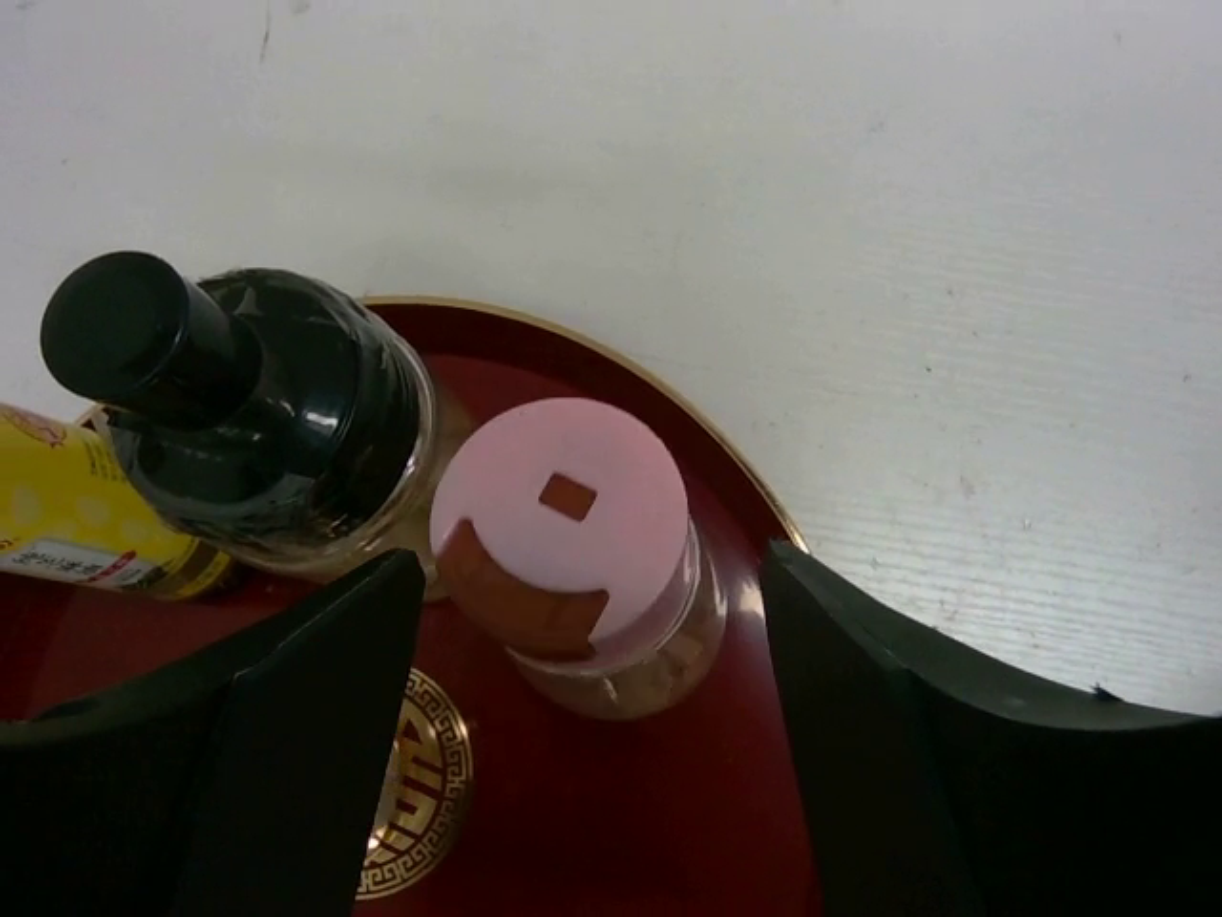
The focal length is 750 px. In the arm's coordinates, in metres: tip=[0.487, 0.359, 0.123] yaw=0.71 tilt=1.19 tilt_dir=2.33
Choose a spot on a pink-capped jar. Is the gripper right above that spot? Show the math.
Pink-capped jar: at (569, 553)
Going straight down, the gripper lands at: (589, 562)
Error right in the picture ≈ -0.001 m
Error up in the picture ≈ -0.002 m
Picture right, in the arm's axes = (cos(yaw), sin(yaw)) = (cos(0.71), sin(0.71)) = (0.758, 0.652)
Picture up, in the arm's axes = (-sin(yaw), cos(yaw)) = (-0.652, 0.758)
Move = error right · picture right + error up · picture up = -0.001 · (0.758, 0.652) + (-0.002) · (-0.652, 0.758) = (0.001, -0.002) m
Goal = tip + move = (0.487, 0.359) + (0.001, -0.002) = (0.488, 0.357) m
Distance to move = √(0.001² + (-0.002)²) = 0.002 m
Lined up (within 0.02 m)? 0.002 < 0.02, so yes
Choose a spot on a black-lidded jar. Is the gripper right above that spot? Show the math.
Black-lidded jar: at (287, 430)
Going straight down, the gripper lands at: (589, 562)
Error right in the picture ≈ -0.052 m
Error up in the picture ≈ 0.022 m
Picture right, in the arm's axes = (cos(yaw), sin(yaw)) = (cos(0.71), sin(0.71)) = (0.758, 0.652)
Picture up, in the arm's axes = (-sin(yaw), cos(yaw)) = (-0.652, 0.758)
Move = error right · picture right + error up · picture up = -0.052 · (0.758, 0.652) + 0.022 · (-0.652, 0.758) = (-0.054, -0.017) m
Goal = tip + move = (0.487, 0.359) + (-0.054, -0.017) = (0.433, 0.342) m
Distance to move = √((-0.054)² + (-0.017)²) = 0.057 m
Lined up (within 0.02 m)? 0.057 ≥ 0.02, so no
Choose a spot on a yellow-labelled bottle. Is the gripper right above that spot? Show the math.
Yellow-labelled bottle: at (79, 526)
Going straight down, the gripper lands at: (589, 562)
Error right in the picture ≈ -0.129 m
Error up in the picture ≈ 0.016 m
Picture right, in the arm's axes = (cos(yaw), sin(yaw)) = (cos(0.71), sin(0.71)) = (0.758, 0.652)
Picture up, in the arm's axes = (-sin(yaw), cos(yaw)) = (-0.652, 0.758)
Move = error right · picture right + error up · picture up = -0.129 · (0.758, 0.652) + 0.016 · (-0.652, 0.758) = (-0.108, -0.072) m
Goal = tip + move = (0.487, 0.359) + (-0.108, -0.072) = (0.379, 0.287) m
Distance to move = √((-0.108)² + (-0.072)²) = 0.130 m
Lined up (within 0.02 m)? 0.130 ≥ 0.02, so no
